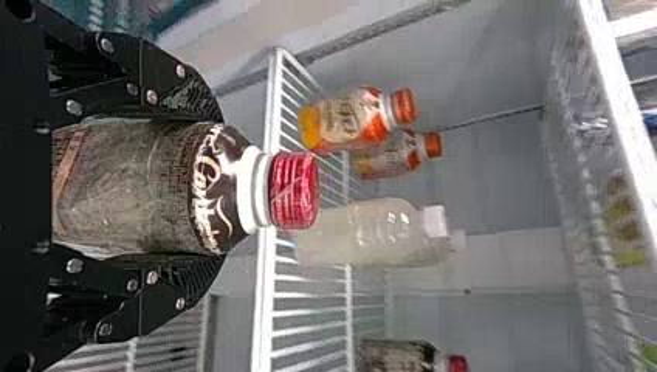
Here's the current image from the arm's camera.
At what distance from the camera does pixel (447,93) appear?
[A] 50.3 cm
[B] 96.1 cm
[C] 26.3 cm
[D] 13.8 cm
A

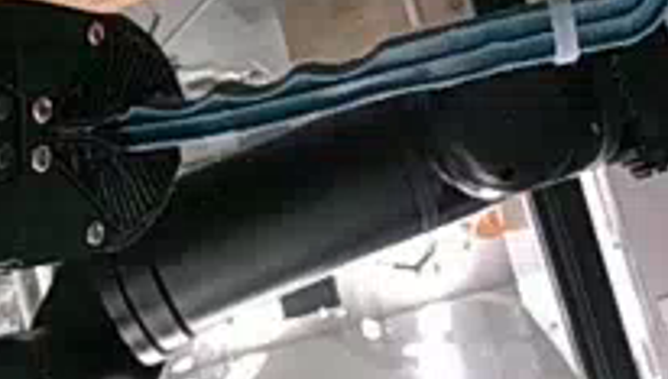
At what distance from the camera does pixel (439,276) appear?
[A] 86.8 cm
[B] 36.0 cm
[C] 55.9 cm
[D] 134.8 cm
C

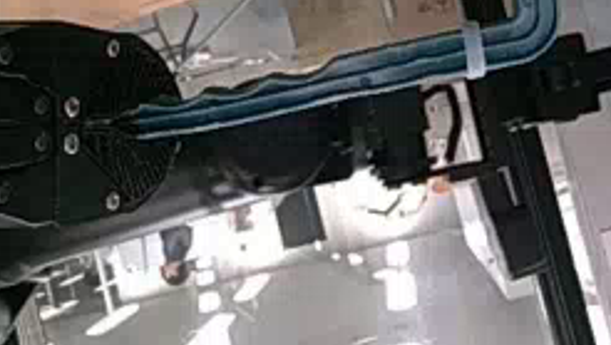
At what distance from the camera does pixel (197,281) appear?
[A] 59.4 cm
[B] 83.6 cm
A

